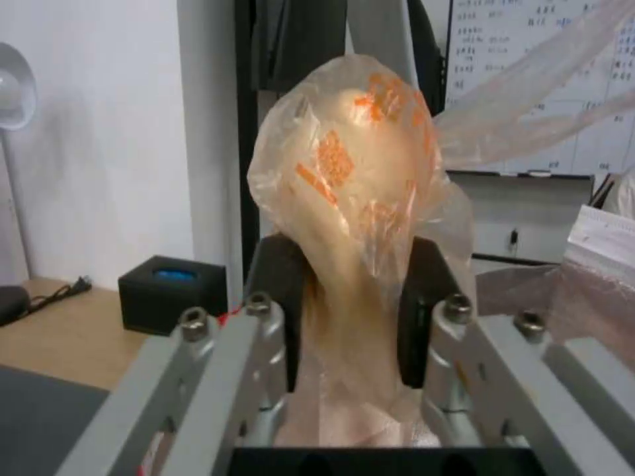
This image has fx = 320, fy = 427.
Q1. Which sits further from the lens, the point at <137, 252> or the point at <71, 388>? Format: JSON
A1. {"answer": "point at <137, 252>"}

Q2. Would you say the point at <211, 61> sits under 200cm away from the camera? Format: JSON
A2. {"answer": true}

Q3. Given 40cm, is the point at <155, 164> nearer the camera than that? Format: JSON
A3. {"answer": false}

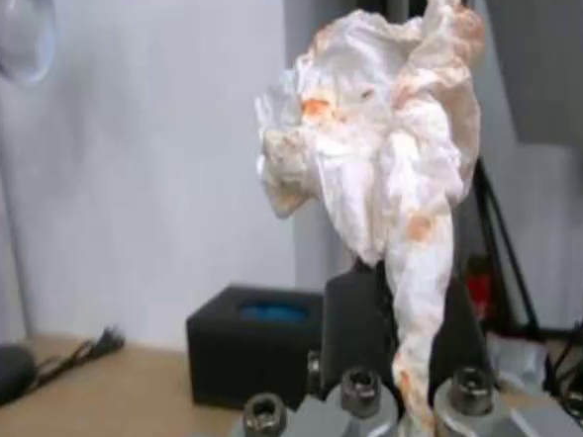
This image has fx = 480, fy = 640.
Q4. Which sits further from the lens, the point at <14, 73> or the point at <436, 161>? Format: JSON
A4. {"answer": "point at <14, 73>"}

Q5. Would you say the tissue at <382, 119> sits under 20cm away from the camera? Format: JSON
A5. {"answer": true}

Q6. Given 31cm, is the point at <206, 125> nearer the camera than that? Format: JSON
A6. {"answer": false}

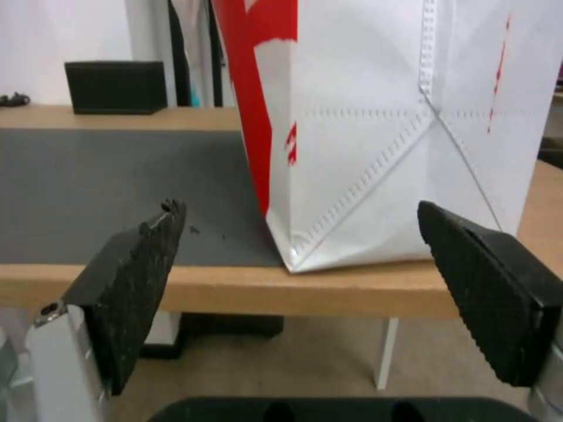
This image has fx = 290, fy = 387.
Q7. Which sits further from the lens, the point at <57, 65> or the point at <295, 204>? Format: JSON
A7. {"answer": "point at <57, 65>"}

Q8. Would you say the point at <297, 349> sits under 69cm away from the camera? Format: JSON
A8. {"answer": false}

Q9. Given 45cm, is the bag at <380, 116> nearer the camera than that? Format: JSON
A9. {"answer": true}

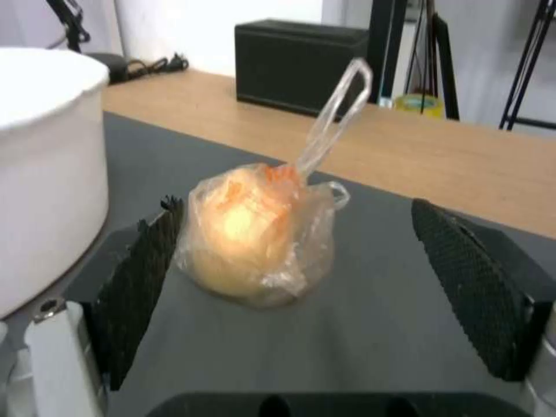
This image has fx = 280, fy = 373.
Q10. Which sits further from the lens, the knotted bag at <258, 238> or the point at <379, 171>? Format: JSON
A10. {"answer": "point at <379, 171>"}

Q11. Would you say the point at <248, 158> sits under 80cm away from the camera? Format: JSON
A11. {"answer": true}

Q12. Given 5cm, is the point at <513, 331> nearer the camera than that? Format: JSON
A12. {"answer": false}

